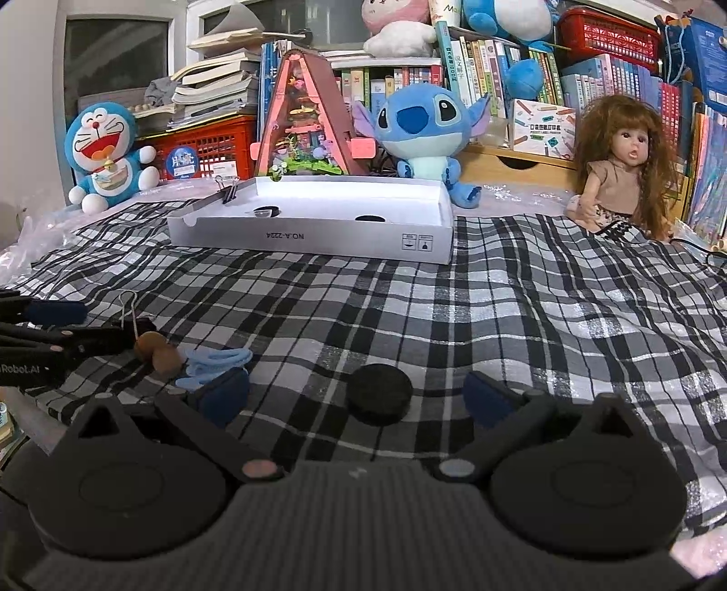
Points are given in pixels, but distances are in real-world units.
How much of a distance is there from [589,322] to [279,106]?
0.497 metres

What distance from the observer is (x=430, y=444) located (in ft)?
0.449

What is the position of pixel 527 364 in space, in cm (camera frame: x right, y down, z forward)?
(9.3, 4.1, 16.9)

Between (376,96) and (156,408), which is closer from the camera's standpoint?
(156,408)

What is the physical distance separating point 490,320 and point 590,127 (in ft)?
1.346

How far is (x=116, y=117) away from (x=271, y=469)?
76.6 centimetres

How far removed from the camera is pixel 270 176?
51.2 cm

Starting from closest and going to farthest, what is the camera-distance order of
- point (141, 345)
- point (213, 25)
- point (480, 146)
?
point (141, 345), point (480, 146), point (213, 25)

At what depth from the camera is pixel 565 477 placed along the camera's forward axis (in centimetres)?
4.7

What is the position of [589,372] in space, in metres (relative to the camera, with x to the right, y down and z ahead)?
(0.137, 0.049, 0.165)

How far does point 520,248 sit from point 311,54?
0.420m

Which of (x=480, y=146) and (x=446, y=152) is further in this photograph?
(x=480, y=146)

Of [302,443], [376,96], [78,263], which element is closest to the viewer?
[302,443]

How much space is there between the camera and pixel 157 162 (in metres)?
0.652

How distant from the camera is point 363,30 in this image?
0.699 m

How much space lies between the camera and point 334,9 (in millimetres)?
681

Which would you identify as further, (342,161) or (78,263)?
(342,161)

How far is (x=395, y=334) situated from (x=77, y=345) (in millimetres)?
208

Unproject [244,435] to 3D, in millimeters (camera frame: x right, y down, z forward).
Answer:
(-52, 66, 138)

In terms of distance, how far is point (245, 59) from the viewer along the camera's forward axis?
0.501 meters

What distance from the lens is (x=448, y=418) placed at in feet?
0.489

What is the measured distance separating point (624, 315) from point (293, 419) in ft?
0.831

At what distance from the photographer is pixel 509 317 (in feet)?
0.676
